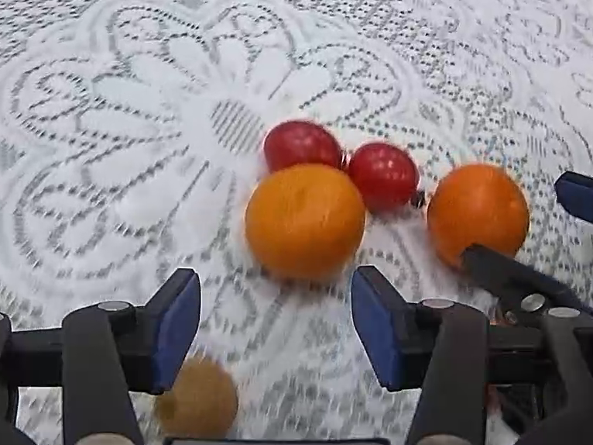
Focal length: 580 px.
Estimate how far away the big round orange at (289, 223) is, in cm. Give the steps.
Real size ~ 4.5 cm
Opposite edges: (245, 223), (365, 223)
Size in pixels = 365 - 245 = 120 px
Distance = focal length * real size / size in pixels = 580 * 4.5 / 120 = 21.8 cm
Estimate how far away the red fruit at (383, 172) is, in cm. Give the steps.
Real size ~ 3.2 cm
Opposite edges: (367, 143), (402, 205)
Size in pixels = sqrt((402 - 367)**2 + (205 - 143)**2) = 71 px
Distance = focal length * real size / size in pixels = 580 * 3.2 / 71 = 26.1 cm
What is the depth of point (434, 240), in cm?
23.9
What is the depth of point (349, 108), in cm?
30.9
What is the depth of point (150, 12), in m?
0.33
